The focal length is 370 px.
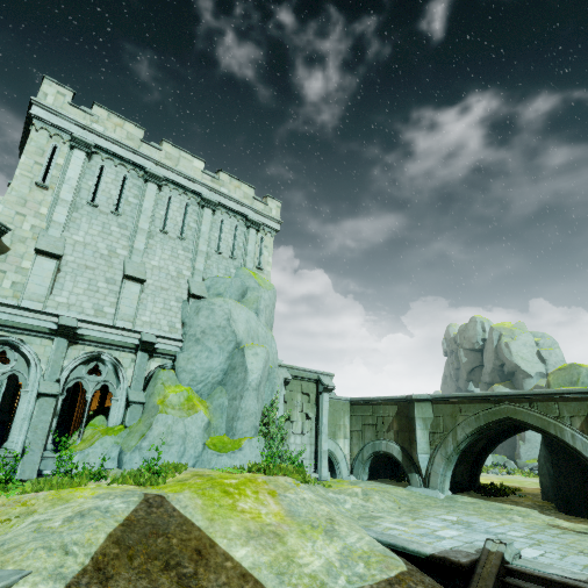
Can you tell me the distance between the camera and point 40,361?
46.1ft

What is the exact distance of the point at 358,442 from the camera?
76.9 feet

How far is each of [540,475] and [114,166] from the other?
26421mm

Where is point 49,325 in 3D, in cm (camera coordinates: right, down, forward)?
(-947, 124, 1433)

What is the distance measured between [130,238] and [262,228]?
8.36 m

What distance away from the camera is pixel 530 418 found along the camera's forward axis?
16695 mm

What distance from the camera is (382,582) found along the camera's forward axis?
8.53 m

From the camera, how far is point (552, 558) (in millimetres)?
9473

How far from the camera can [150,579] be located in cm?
727

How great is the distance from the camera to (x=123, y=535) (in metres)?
8.01

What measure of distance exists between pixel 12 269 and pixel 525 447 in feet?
157

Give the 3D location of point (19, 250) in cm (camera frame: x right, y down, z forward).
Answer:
(-1082, -171, 1456)

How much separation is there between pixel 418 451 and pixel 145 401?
556 inches

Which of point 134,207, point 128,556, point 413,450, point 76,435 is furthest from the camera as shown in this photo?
point 413,450

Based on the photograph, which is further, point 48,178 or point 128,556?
point 48,178

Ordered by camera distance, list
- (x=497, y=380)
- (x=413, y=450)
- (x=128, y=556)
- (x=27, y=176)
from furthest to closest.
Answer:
1. (x=497, y=380)
2. (x=413, y=450)
3. (x=27, y=176)
4. (x=128, y=556)

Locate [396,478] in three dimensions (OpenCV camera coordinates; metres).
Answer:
(6.24, 11.20, 22.65)

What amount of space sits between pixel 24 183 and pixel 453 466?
78.7 ft

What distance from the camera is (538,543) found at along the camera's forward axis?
10.8 m

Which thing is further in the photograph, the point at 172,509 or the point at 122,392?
the point at 122,392

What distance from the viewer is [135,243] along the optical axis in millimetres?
17700

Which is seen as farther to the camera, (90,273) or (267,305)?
(267,305)

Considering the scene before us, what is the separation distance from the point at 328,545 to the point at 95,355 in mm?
11550
